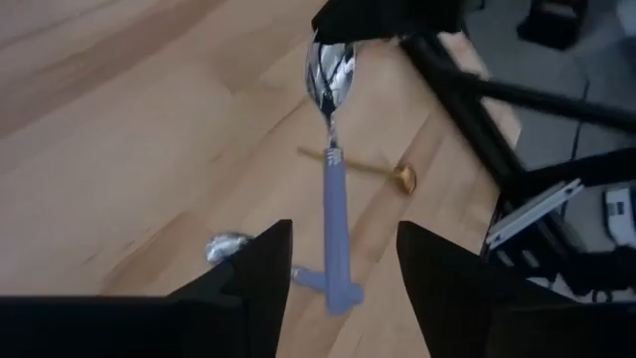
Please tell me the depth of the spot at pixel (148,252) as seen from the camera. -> The spot at pixel (148,252) has a depth from the camera of 235 millimeters.
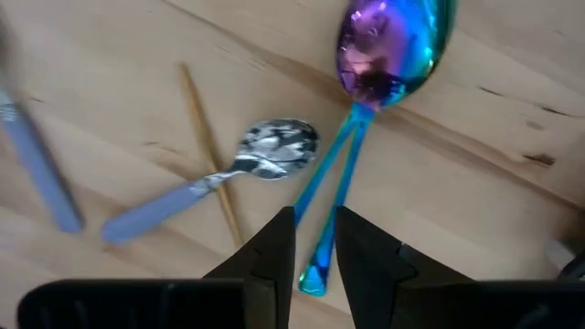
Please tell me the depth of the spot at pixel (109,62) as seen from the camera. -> The spot at pixel (109,62) has a depth from the camera of 168 millimeters.
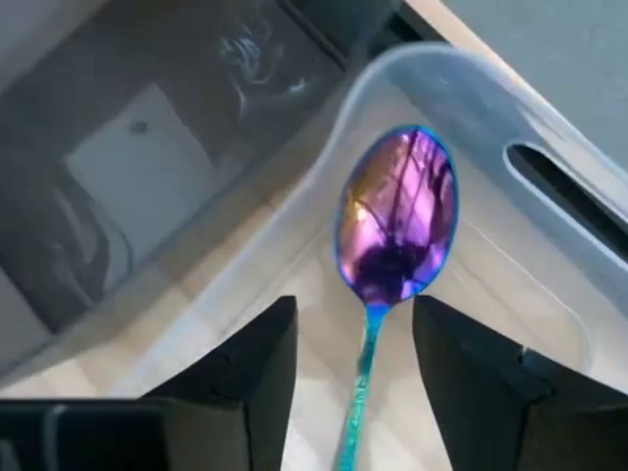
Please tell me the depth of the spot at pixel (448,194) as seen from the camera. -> The spot at pixel (448,194) has a depth from the camera of 143 millimeters.
